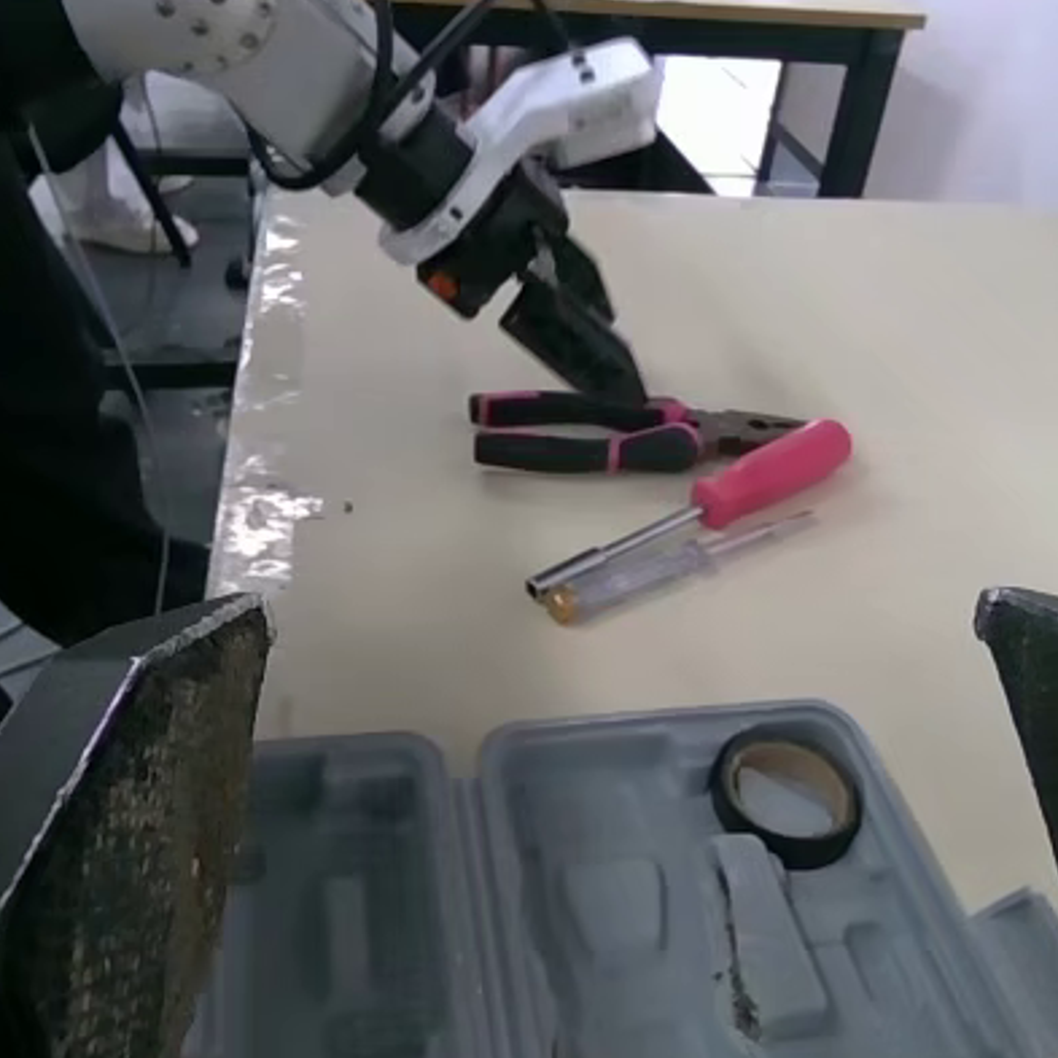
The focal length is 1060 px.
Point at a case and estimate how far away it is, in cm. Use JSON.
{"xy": [520, 986], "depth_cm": 26.2}
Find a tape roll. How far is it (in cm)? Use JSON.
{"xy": [784, 752], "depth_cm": 32.4}
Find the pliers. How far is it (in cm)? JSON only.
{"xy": [666, 434], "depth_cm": 44.9}
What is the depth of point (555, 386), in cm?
51.7
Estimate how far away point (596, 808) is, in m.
0.309
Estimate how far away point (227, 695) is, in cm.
9.0
